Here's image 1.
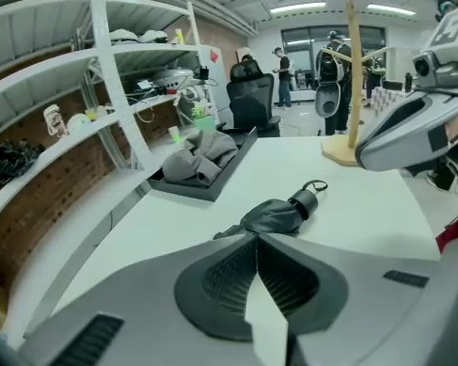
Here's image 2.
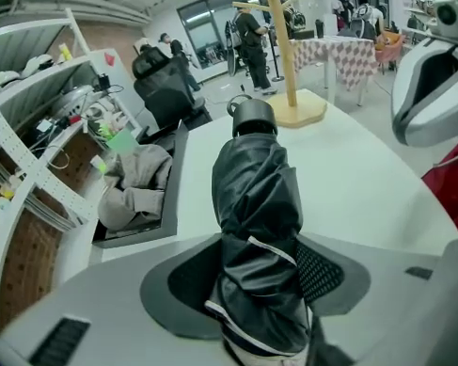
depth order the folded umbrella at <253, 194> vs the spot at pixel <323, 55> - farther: the spot at pixel <323, 55>
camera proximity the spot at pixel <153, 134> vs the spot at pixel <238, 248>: the spot at pixel <238, 248>
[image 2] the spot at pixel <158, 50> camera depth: 82 cm
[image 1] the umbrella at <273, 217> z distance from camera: 16 cm
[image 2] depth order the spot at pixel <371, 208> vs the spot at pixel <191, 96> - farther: the spot at pixel <191, 96>
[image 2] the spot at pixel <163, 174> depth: 26 cm
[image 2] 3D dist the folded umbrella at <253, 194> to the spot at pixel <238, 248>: 4 cm
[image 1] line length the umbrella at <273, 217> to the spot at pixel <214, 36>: 372 cm
